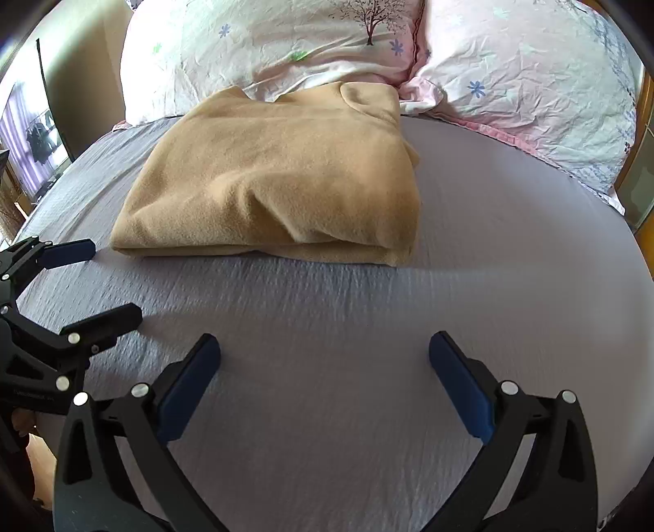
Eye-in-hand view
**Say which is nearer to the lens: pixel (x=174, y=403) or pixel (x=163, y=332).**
The closer one is pixel (x=174, y=403).

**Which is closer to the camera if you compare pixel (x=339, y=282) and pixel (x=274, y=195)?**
That's pixel (x=274, y=195).

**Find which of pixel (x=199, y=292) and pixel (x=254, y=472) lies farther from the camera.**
Pixel (x=199, y=292) is further away.

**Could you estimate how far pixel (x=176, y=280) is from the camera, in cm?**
I'd say 12.8 cm.

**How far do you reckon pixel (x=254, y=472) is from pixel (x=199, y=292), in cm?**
About 9.4 cm, straight-line.

